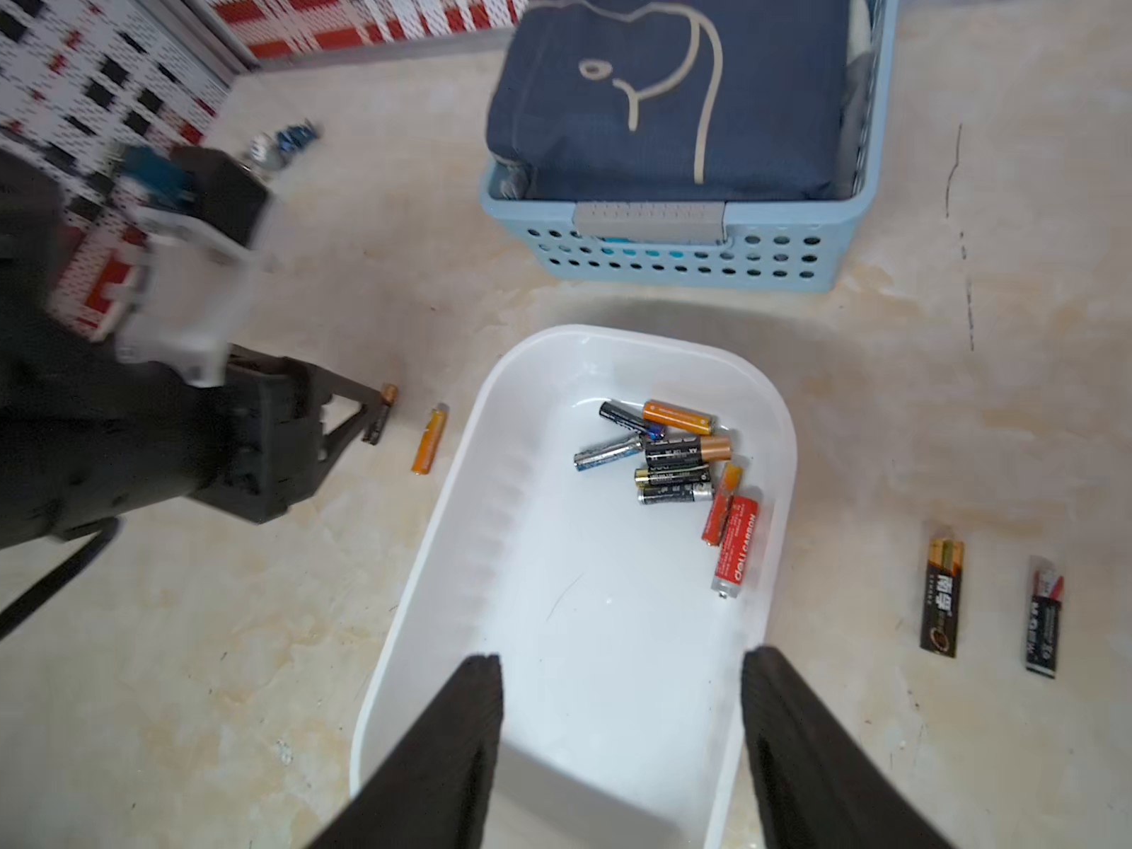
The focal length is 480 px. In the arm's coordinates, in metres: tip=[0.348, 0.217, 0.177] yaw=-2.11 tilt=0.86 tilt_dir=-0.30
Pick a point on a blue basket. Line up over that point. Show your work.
Blue basket: at (784, 245)
Spot straight below the gripper: (708, 644)
Offset right in the picture ~ 0.056 m
Offset up in the picture ~ 0.183 m
Picture right, in the arm's axes = (cos(yaw), sin(yaw)) = (cos(-2.11), sin(-2.11)) = (-0.513, -0.858)
Picture up, in the arm's axes = (-sin(yaw), cos(yaw)) = (0.858, -0.513)
Move = offset right * picture right + offset up * picture up = 0.056 * (-0.513, -0.858) + 0.183 * (0.858, -0.513) = (0.128, -0.142) m
New position = tip + move = (0.348, 0.217) + (0.128, -0.142) = (0.476, 0.075) m
Length of the move = sqrt(0.128**2 + (-0.142)**2) = 0.191 m
Lined up before moving (within 0.02 m)? 0.191 >= 0.02, so no
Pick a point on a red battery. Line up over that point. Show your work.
Red battery: at (741, 520)
Spot straight below the gripper: (708, 644)
Offset right in the picture ~ 0.022 m
Offset up in the picture ~ 0.056 m
Picture right, in the arm's axes = (cos(yaw), sin(yaw)) = (cos(-2.11), sin(-2.11)) = (-0.513, -0.858)
Picture up, in the arm's axes = (-sin(yaw), cos(yaw)) = (0.858, -0.513)
Move = offset right * picture right + offset up * picture up = 0.022 * (-0.513, -0.858) + 0.056 * (0.858, -0.513) = (0.037, -0.048) m
New position = tip + move = (0.348, 0.217) + (0.037, -0.048) = (0.385, 0.169) m
Length of the move = sqrt(0.037**2 + (-0.048)**2) = 0.061 m
Lined up before moving (within 0.02 m)? 0.061 >= 0.02, so no
